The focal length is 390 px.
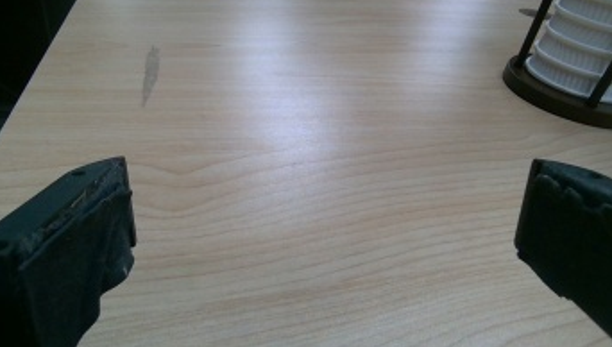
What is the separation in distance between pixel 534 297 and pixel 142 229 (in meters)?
0.16

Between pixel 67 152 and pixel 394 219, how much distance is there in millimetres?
165

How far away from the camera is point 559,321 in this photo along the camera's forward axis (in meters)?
0.15

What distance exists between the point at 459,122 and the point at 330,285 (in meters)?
0.17

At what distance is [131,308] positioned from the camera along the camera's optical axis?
132 millimetres

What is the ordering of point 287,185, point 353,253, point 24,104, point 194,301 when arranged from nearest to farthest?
point 194,301, point 353,253, point 287,185, point 24,104

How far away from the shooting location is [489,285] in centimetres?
16.2

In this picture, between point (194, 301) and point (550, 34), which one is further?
point (550, 34)

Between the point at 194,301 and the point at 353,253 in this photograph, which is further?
the point at 353,253

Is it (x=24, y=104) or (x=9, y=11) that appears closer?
(x=24, y=104)

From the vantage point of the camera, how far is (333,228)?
0.572 ft

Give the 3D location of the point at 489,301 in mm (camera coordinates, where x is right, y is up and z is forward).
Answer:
(71, -50, 156)

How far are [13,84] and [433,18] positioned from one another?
4.274ft

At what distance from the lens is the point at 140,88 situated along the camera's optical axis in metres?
0.25

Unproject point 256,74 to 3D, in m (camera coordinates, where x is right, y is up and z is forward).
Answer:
(-0.036, 0.073, 0.282)

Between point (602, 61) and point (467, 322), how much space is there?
22.9 centimetres

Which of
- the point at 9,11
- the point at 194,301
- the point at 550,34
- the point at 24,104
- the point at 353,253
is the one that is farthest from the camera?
the point at 9,11

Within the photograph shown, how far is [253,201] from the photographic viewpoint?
18.1cm

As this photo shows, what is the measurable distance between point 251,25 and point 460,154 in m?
0.23

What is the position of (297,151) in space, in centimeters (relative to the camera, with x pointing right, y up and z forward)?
(-0.5, 1.2, 21.6)

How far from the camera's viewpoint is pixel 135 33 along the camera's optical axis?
0.31 metres

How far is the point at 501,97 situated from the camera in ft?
0.99

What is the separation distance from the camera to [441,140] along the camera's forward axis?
0.24m
